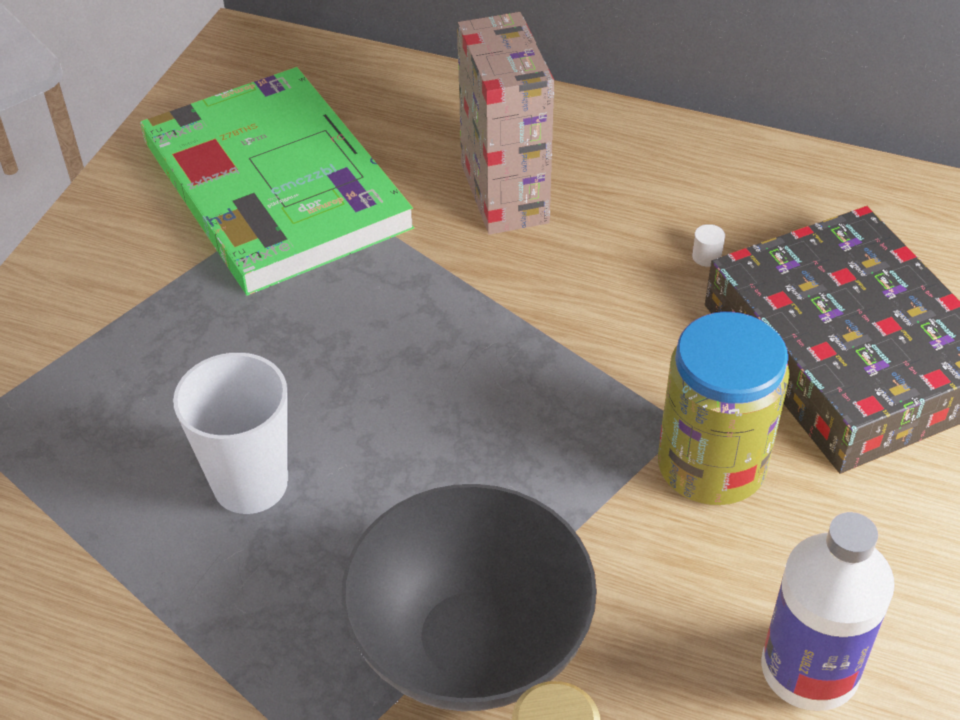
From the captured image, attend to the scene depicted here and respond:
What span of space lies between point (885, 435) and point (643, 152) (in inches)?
16.32

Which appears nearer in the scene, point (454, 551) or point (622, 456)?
point (454, 551)

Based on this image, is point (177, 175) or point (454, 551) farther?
point (177, 175)

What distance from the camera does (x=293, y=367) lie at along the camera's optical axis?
1.21 metres

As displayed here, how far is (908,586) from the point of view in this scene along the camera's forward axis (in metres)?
1.05

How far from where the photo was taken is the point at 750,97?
1425mm

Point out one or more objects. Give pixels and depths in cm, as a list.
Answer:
- book (275, 179): 132.9 cm
- box (852, 333): 114.7 cm

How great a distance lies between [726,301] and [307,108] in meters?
0.47

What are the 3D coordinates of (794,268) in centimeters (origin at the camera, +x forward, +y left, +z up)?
(119.7, -26.7, 7.8)

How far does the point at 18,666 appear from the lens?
101.8 centimetres

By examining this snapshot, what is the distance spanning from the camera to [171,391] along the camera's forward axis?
1190mm

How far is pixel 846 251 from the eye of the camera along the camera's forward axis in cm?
121.0

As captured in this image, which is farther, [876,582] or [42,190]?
[42,190]

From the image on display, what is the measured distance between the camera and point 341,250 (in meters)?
1.29

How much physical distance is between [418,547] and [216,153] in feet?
1.65

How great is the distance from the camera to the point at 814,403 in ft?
3.68

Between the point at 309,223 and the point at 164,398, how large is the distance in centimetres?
21.7

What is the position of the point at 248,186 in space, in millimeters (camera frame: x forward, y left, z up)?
(1323, 217, 163)
